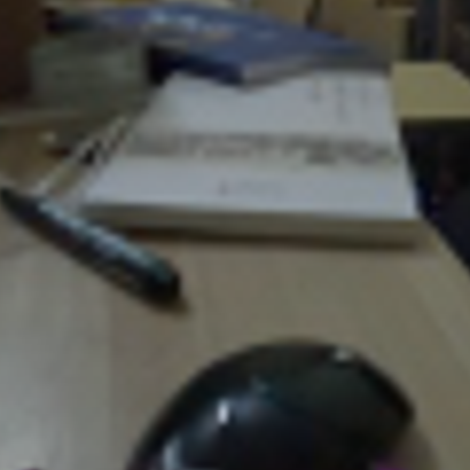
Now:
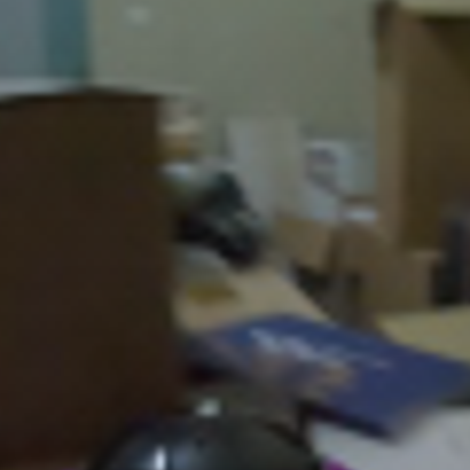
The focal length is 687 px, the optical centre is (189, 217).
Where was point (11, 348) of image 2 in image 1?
out of view
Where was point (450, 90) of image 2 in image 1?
out of view
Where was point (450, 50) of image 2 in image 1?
out of view
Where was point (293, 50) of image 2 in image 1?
out of view
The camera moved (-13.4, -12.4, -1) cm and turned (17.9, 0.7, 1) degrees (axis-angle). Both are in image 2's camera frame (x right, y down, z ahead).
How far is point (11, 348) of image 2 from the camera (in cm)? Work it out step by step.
Match in image 1: out of view, so can't triangulate
Depth ≈ 56.8 cm
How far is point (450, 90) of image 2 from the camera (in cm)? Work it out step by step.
Match in image 1: out of view, so can't triangulate
Depth ≈ 209.9 cm
